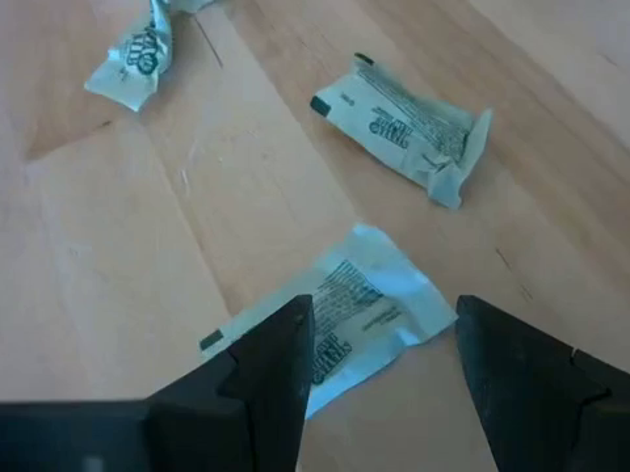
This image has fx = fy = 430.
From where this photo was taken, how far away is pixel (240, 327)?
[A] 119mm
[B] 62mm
[A] 119mm
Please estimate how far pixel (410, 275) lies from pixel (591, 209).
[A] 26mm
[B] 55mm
[B] 55mm
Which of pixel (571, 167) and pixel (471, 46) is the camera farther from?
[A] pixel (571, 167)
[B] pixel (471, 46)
[B] pixel (471, 46)
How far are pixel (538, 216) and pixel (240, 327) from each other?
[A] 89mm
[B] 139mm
[A] 89mm
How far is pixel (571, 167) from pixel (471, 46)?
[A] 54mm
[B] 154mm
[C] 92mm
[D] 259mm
[A] 54mm
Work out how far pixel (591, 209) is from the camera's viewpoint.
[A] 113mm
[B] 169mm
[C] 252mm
[A] 113mm
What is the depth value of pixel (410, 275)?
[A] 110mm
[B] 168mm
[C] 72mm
[A] 110mm
